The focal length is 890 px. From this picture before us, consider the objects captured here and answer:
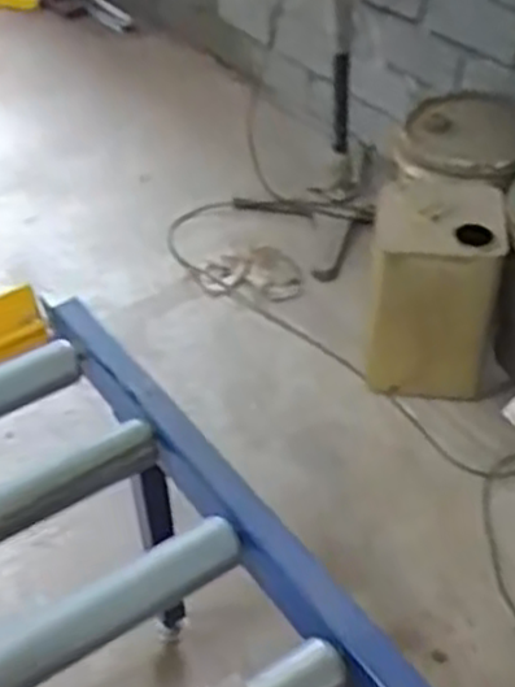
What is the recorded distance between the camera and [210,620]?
1.51 m

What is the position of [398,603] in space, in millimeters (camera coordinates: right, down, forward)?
(243, 446, 1498)

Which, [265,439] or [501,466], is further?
[265,439]

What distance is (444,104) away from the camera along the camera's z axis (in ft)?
6.47

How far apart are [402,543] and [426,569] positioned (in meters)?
0.07

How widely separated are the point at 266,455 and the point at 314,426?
11.8 cm

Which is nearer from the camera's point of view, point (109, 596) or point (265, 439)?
point (109, 596)

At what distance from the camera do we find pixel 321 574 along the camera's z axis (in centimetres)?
93.8

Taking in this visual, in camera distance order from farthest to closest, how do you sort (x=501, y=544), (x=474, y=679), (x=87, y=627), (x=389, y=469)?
1. (x=389, y=469)
2. (x=501, y=544)
3. (x=474, y=679)
4. (x=87, y=627)

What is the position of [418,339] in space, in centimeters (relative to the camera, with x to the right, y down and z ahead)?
(31.1, -0.6, 172.4)

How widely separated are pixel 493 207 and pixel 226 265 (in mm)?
677

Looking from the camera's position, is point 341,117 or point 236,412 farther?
point 341,117

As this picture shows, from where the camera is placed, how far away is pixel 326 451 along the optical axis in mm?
1806

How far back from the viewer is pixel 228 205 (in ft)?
7.48

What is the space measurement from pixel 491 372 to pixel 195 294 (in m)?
0.71

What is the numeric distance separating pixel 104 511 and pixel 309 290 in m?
0.79

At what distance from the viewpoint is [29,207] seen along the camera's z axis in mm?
2370

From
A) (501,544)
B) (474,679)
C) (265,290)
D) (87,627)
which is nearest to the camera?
(87,627)

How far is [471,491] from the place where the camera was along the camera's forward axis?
1.63 metres

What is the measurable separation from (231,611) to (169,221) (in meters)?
1.08

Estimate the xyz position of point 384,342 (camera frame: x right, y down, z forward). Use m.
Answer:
(0.249, -0.001, 1.749)

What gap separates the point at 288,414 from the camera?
1.88m

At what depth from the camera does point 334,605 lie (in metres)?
0.89
